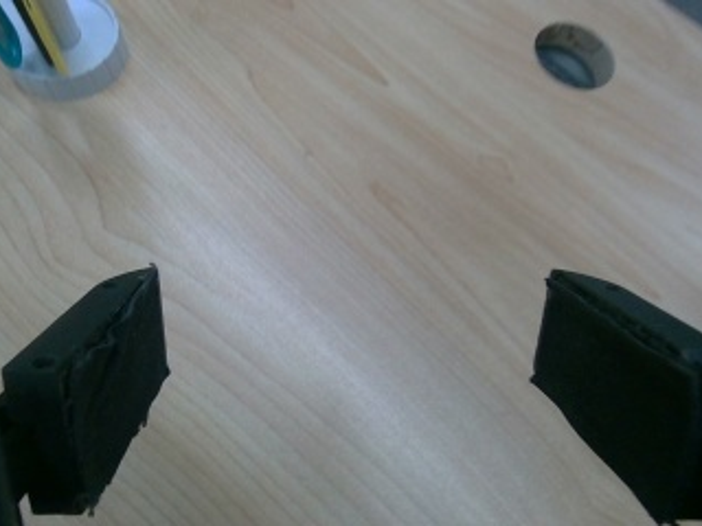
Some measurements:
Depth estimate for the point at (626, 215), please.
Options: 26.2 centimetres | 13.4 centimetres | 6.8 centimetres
26.2 centimetres
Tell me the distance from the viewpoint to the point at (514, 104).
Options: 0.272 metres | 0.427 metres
0.272 metres
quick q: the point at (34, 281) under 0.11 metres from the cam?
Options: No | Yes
No
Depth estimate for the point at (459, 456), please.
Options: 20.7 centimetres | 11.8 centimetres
20.7 centimetres
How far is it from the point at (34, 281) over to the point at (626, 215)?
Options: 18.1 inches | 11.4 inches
11.4 inches
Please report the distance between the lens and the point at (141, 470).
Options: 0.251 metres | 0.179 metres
0.179 metres
